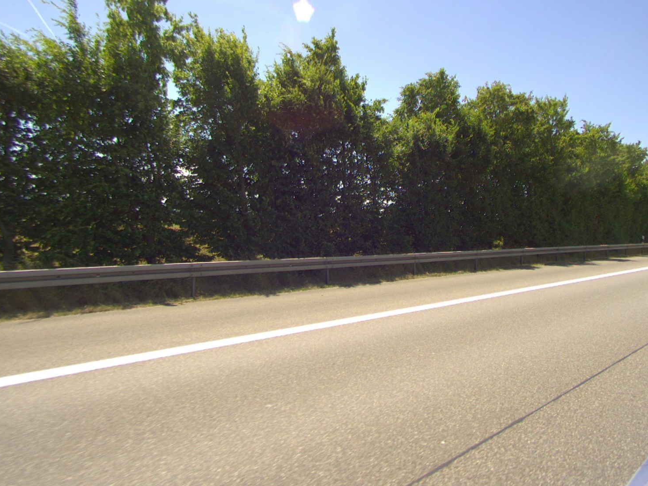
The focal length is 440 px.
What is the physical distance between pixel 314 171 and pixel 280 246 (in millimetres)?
2691

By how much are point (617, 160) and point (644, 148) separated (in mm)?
7917

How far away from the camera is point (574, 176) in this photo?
2937cm

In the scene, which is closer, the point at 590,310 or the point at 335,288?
the point at 590,310

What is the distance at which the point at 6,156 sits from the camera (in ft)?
31.2

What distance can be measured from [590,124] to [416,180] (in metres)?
24.4

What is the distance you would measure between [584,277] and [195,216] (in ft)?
40.7

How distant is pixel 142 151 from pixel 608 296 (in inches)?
460

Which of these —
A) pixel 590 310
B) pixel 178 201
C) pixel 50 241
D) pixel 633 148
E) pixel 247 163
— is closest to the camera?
pixel 590 310

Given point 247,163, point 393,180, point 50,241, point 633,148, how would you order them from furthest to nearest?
point 633,148
point 393,180
point 247,163
point 50,241

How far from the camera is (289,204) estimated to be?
15035 millimetres

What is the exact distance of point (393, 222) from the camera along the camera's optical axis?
18.2 m

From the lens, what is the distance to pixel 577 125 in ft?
104

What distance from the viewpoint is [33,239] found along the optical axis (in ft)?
33.5

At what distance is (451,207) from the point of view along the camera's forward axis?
20.6m

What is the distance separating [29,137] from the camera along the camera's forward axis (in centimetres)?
1016

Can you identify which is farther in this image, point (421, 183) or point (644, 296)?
point (421, 183)

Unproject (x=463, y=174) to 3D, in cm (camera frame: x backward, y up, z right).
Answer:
(-2304, 345, 737)

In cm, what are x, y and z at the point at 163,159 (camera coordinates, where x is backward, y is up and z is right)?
(-1186, 221, -439)

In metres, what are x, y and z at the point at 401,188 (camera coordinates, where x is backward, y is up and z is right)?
(-18.04, 2.16, 3.21)

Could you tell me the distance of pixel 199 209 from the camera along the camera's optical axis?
13555mm

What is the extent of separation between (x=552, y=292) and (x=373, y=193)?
8584 millimetres

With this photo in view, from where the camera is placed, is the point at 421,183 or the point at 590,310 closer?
the point at 590,310
